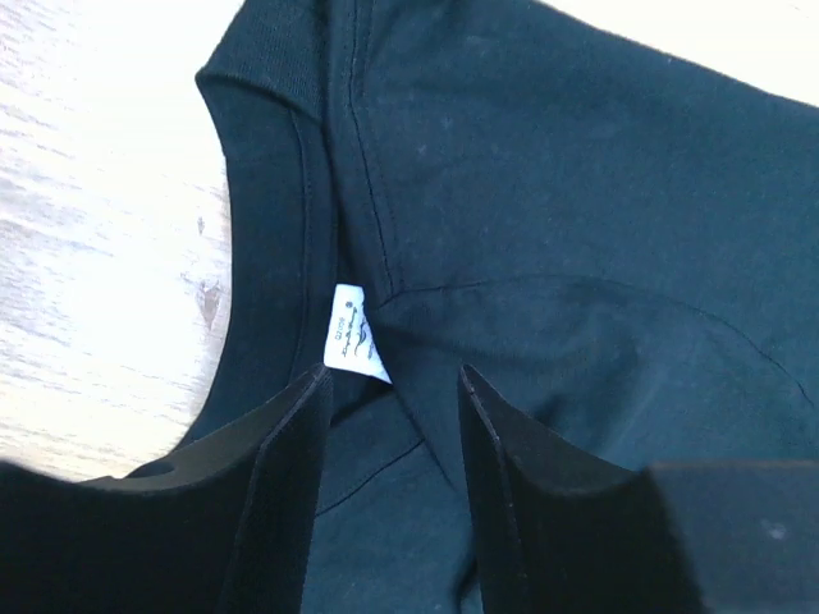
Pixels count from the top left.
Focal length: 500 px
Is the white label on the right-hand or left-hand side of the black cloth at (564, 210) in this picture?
Left.
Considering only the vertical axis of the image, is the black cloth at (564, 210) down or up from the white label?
Up.
